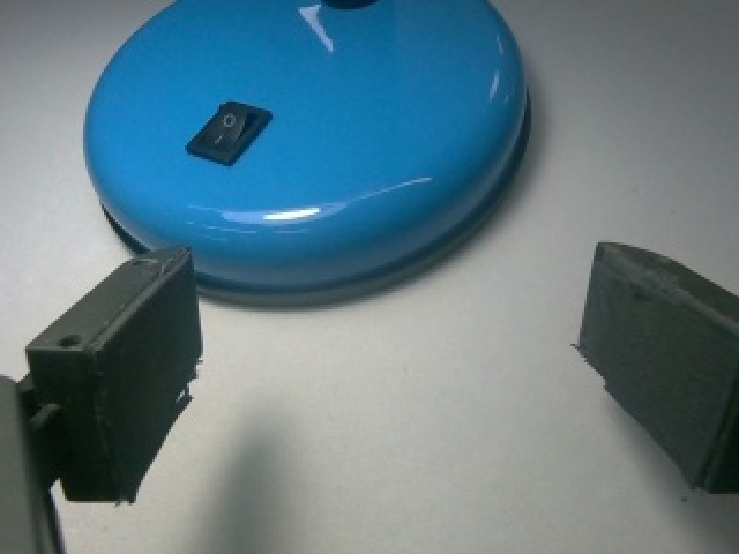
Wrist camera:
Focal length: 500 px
Q: closest to cam between the spot at (396, 111) and the spot at (698, 347)?
A: the spot at (698, 347)
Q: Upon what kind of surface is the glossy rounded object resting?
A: It is resting on a plain, pale, flat surface.
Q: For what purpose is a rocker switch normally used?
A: Turning a device on or off
Q: Range to the black rocker switch at (227, 130)?
A: 135mm
Q: Camera-to-spot at (262, 472) range?
A: 112mm
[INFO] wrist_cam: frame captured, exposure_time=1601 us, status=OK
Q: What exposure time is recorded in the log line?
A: 1601 us
Q: I'd like to know how much farther the spot at (615, 130) is than the spot at (241, 407) from where the camera is.
A: 38mm
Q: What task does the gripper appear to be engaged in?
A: The open gripper appears to be approaching a rounded blue base, possibly to operate it.
